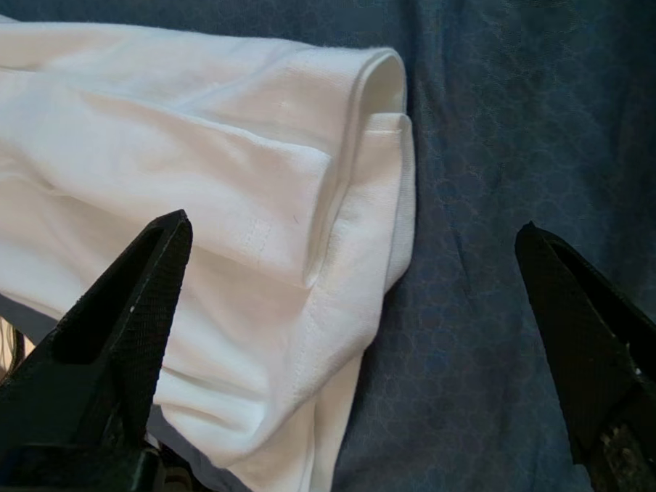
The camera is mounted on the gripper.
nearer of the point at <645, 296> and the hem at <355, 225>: point at <645, 296>
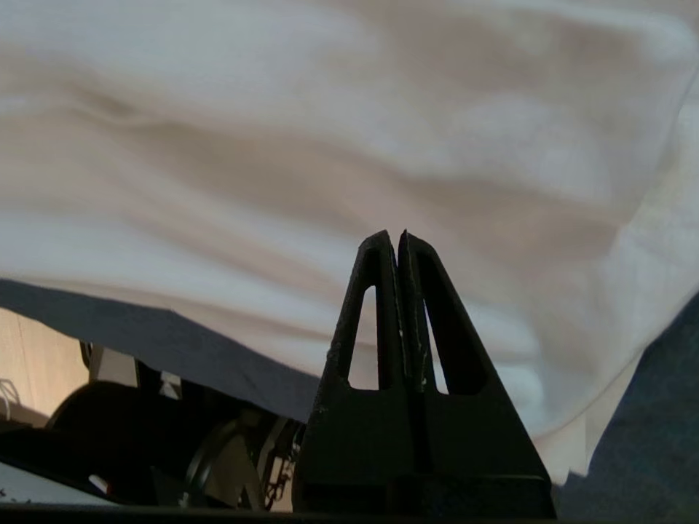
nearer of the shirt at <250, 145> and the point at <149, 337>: shirt at <250, 145>
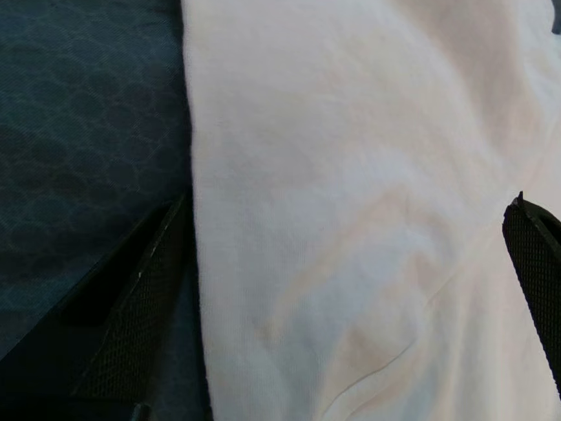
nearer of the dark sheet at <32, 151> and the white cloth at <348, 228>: dark sheet
